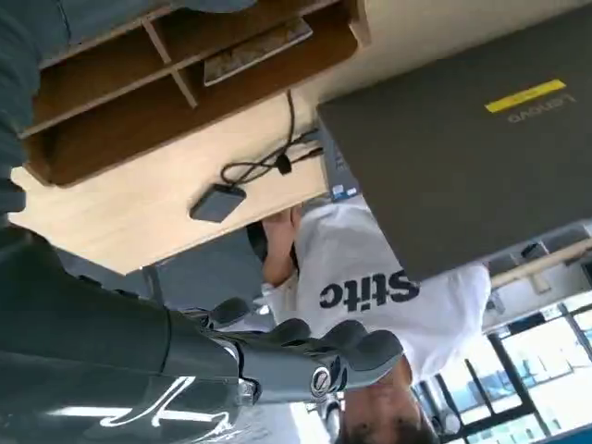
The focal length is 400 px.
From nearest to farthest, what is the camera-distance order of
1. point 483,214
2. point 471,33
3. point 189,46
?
point 189,46 → point 483,214 → point 471,33

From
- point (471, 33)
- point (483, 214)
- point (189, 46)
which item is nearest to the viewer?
point (189, 46)

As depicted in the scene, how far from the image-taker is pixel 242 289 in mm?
3403

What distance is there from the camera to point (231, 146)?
477 millimetres

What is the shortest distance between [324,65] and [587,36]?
14.16 inches

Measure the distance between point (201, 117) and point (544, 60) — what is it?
37.0 cm

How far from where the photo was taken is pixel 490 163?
0.338 metres

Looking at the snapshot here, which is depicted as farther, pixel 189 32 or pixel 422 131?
pixel 422 131

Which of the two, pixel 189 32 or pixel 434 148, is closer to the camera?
pixel 189 32

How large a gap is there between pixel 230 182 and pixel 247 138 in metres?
0.084

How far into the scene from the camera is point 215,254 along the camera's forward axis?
8.627 feet

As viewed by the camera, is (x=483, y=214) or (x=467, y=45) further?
(x=467, y=45)

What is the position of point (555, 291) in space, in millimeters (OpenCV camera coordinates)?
(1712, 462, 2615)

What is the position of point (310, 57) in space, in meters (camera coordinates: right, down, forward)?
(0.008, -0.095, 0.232)

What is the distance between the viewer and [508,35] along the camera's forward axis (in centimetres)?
45.2

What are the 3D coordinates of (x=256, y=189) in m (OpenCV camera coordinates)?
(-0.056, -0.047, 0.571)

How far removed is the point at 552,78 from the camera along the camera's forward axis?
387mm

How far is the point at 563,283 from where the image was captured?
2.615 m

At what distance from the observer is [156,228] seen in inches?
22.71

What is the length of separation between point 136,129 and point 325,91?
254 mm

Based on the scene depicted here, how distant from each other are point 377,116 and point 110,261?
1.499 ft

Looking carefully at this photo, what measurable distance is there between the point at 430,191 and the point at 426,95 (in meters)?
0.137

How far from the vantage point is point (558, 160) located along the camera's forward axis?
32.2cm
